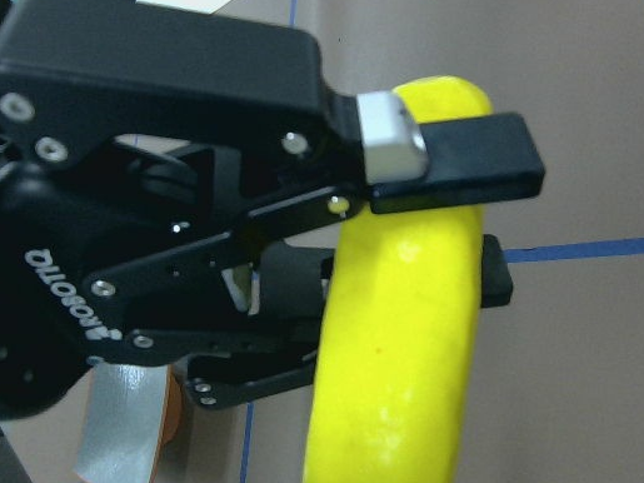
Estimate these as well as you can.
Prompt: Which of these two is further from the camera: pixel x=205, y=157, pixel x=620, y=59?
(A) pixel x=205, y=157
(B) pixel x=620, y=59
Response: B

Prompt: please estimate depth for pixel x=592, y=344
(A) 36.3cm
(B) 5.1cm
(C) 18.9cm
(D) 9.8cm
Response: A

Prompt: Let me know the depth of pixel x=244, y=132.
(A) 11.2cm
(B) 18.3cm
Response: A

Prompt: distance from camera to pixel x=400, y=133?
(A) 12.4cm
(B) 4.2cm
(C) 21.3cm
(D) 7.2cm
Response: A

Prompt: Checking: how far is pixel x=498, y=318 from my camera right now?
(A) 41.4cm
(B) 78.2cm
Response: A

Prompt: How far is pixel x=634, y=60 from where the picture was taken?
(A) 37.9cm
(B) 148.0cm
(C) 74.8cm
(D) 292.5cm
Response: A

